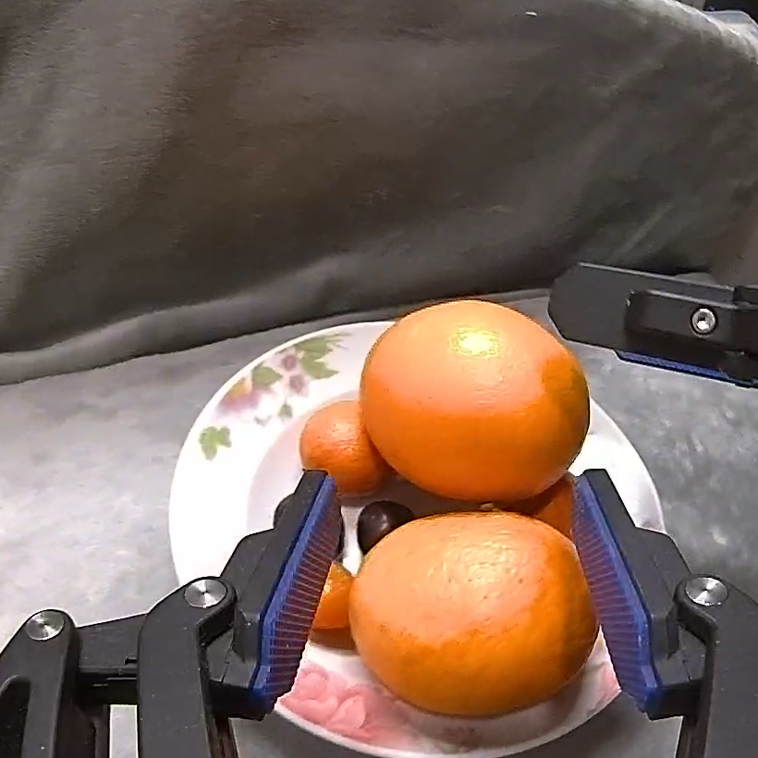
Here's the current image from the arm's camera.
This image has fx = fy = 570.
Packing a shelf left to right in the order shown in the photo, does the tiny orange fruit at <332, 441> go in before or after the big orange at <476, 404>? Before
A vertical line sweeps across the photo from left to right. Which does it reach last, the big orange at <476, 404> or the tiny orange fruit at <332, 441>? The big orange
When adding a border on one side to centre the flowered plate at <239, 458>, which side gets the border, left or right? Left
